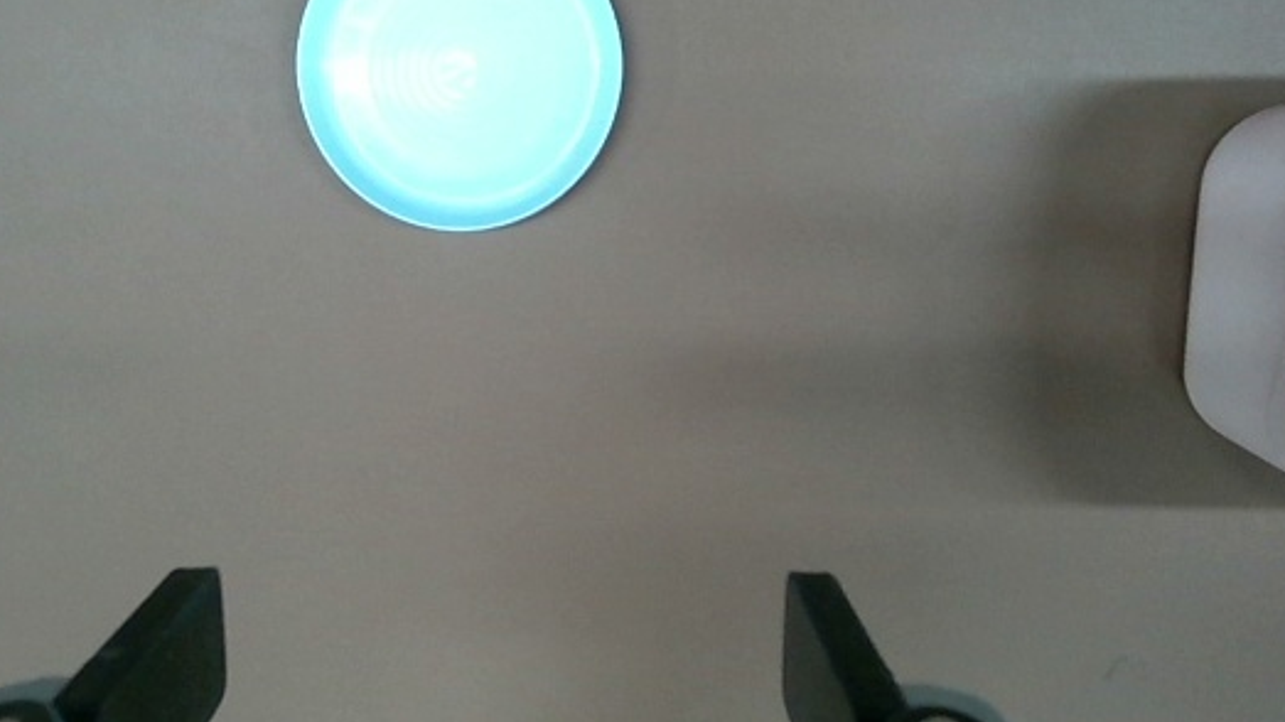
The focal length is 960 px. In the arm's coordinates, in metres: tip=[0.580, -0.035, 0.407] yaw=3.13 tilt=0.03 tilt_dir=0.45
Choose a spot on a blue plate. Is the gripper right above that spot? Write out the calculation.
Blue plate: pixel (460, 35)
Going straight down, the gripper lands at: (565, 300)
Error right in the image: about -0.058 m
Error up in the image: about 0.155 m
Image right, in the arm's axes = (cos(yaw), sin(yaw)) = (cos(3.13), sin(3.13)) = (-1.000, 0.012)
Image up, in the arm's axes = (-sin(yaw), cos(yaw)) = (-0.012, -1.000)
Move = error right * image right + error up * image up = -0.058 * (-1.000, 0.012) + 0.155 * (-0.012, -1.000) = (0.056, -0.156) m
Target = tip + move = (0.580, -0.035) + (0.056, -0.156) = (0.636, -0.191) m
Distance to move = sqrt(0.056^2 + (-0.156)^2) = 0.166 m
Lined up (within 0.02 m)? 0.166 >= 0.02, so no
